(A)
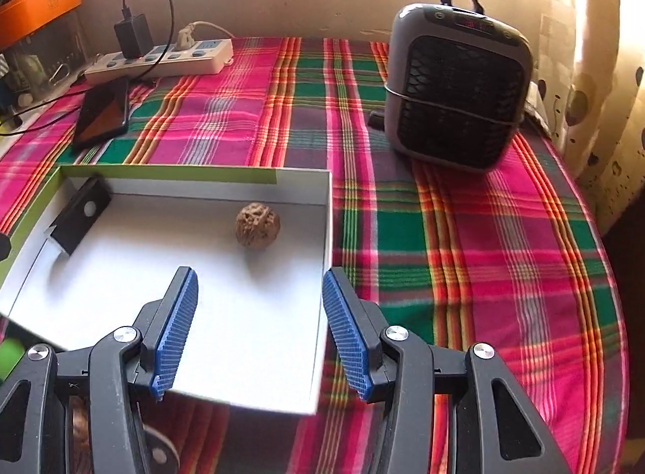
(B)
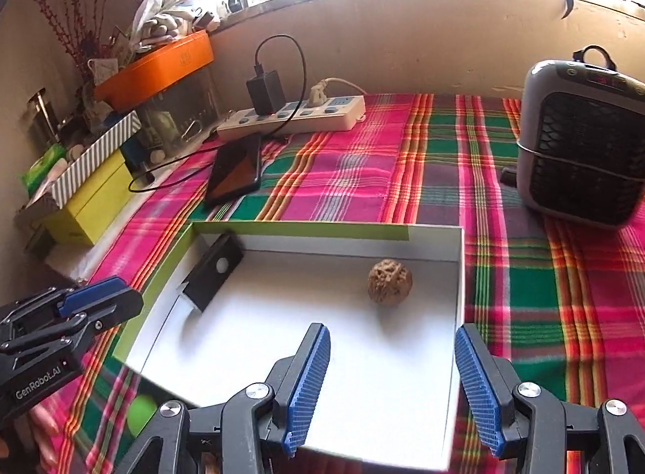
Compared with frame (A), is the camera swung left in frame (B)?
yes
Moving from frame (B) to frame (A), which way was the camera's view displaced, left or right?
right
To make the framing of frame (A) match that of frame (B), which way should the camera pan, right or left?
left
